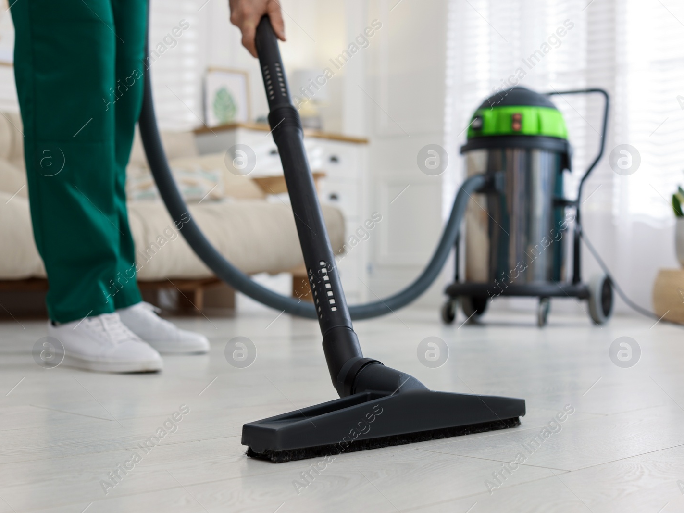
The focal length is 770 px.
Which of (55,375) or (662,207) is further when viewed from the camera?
(662,207)

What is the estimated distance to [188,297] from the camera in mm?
3379

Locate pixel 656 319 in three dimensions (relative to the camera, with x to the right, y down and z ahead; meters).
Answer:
(1.28, 0.25, 3.17)

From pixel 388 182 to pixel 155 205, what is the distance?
211cm

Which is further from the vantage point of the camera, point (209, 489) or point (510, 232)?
point (510, 232)

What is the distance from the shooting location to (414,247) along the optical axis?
440 cm

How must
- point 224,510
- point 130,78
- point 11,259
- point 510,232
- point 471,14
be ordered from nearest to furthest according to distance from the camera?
1. point 224,510
2. point 130,78
3. point 11,259
4. point 510,232
5. point 471,14

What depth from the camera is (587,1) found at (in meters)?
3.66

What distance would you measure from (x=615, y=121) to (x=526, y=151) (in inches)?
43.5

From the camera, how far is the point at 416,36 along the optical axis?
4.41 m

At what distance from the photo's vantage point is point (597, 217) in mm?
3600

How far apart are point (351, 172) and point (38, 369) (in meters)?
3.03

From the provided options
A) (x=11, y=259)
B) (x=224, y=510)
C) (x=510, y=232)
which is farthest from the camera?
(x=510, y=232)

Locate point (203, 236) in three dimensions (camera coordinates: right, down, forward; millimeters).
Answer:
(-320, -47, 1787)

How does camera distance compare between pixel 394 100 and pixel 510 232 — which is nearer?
pixel 510 232

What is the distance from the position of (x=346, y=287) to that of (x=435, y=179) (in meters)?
0.78

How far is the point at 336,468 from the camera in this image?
2.06 ft

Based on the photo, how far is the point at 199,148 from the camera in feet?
13.1

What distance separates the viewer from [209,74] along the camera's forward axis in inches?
167

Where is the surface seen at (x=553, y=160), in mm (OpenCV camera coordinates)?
(739, -334, 2712)

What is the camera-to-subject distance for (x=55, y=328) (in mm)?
1377

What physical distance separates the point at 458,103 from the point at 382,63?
65 cm

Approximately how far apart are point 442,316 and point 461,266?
1329 millimetres
